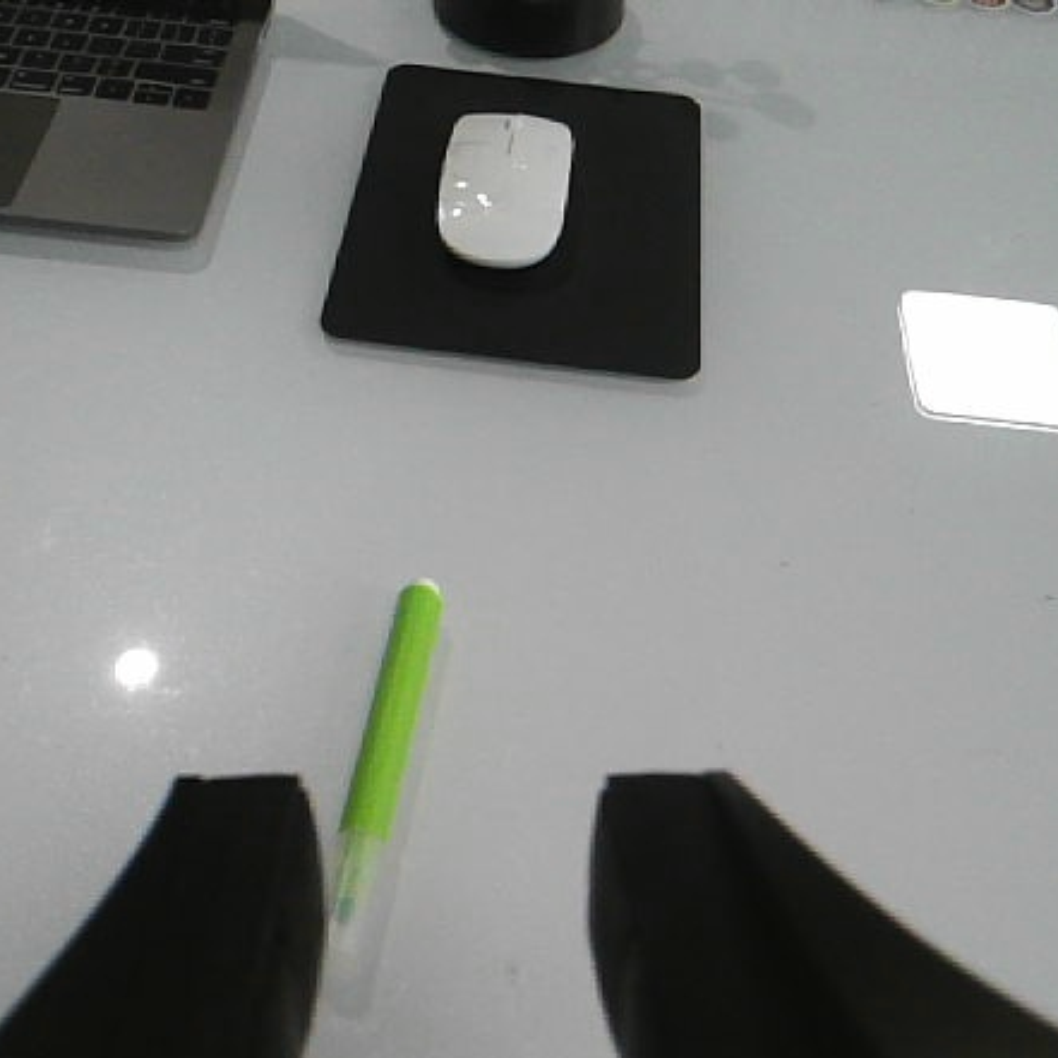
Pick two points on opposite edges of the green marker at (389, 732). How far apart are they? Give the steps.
Physical size ≈ 12.6 cm
Opposite edges: (336, 946), (427, 581)
Size in the image = √((427 − 336)² + (946 − 581)²) = 376 px
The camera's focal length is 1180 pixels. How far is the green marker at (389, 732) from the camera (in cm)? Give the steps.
Depth = focal length × physical size ÷ size in the image = 1180 × 12.6 ÷ 376 = 39.5 cm
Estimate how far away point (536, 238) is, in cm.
52.5
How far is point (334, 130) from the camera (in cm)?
59.5
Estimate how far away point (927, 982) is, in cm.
8.2
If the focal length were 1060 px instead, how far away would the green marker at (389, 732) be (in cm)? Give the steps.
Depth = focal length × physical size ÷ size in the image = 1060 × 12.6 ÷ 376 = 35.5 cm
